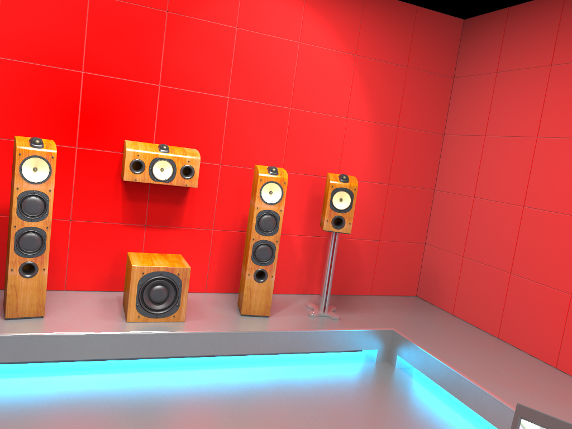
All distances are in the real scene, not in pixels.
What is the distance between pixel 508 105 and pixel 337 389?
2.47 m

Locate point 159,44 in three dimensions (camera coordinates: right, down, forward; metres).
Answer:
(-0.87, -1.17, 3.42)

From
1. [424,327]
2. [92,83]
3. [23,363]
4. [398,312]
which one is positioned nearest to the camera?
[23,363]

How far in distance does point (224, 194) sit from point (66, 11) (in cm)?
160

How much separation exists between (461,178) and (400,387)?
73.7 inches

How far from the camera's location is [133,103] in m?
3.42

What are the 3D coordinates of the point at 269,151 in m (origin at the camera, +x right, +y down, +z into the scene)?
(-0.13, -0.49, 3.85)

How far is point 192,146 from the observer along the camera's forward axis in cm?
362

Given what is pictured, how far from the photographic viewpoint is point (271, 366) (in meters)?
3.28

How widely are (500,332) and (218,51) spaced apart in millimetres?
2927

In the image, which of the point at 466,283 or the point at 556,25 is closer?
the point at 556,25

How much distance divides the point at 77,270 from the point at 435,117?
10.4 feet

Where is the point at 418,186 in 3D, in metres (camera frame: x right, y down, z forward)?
(1.18, -0.25, 4.42)

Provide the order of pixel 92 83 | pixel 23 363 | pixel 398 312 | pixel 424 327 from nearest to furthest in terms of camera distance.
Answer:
1. pixel 23 363
2. pixel 92 83
3. pixel 424 327
4. pixel 398 312

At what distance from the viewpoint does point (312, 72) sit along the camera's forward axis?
3.87 meters

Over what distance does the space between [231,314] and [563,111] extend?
104 inches

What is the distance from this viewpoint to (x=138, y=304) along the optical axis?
305cm

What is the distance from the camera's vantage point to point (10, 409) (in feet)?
7.89

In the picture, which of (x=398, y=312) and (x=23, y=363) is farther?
(x=398, y=312)

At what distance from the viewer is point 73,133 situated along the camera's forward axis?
3313 mm

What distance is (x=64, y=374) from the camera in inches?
111

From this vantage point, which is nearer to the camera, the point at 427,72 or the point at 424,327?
the point at 424,327

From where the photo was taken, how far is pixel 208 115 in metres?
3.62
